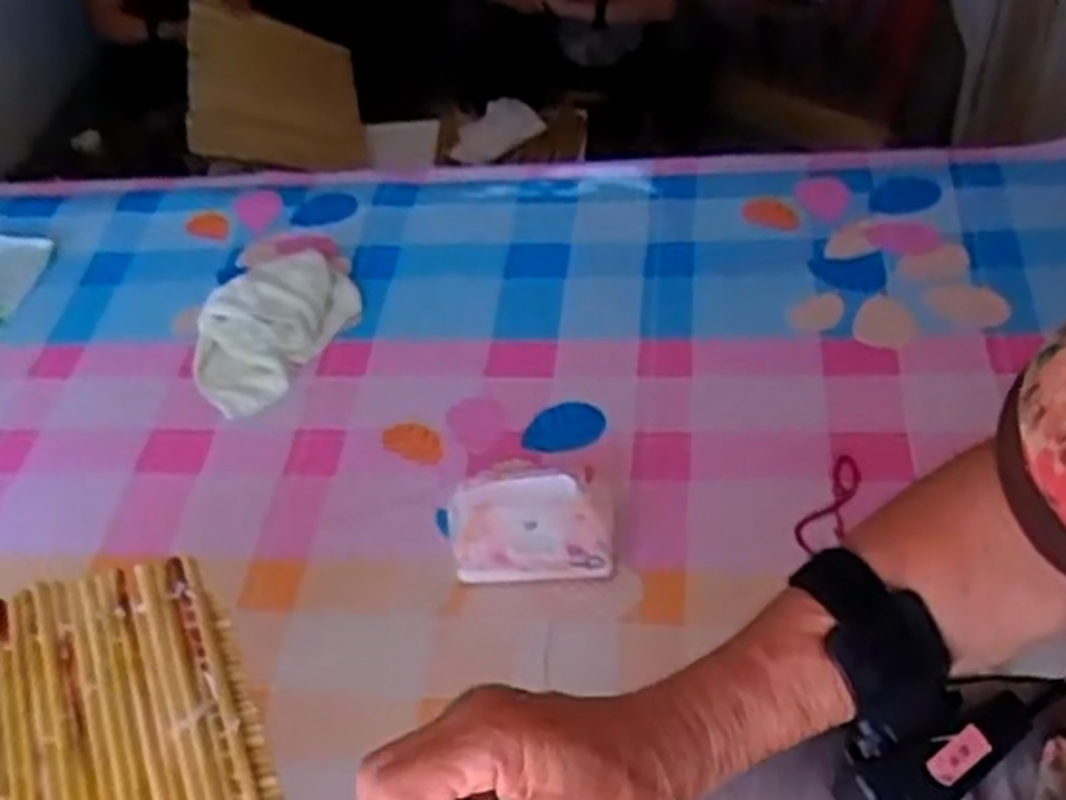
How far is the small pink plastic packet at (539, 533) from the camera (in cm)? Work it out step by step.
Opposite edges: (446, 526), (613, 526)
Real size ≈ 15.6 cm
Size in pixels = 613 - 446 = 167 px
Focal length ≈ 1090 px
Distance from the camera = focal length · real size / size in pixels = 1090 · 15.6 / 167 = 101.8 cm
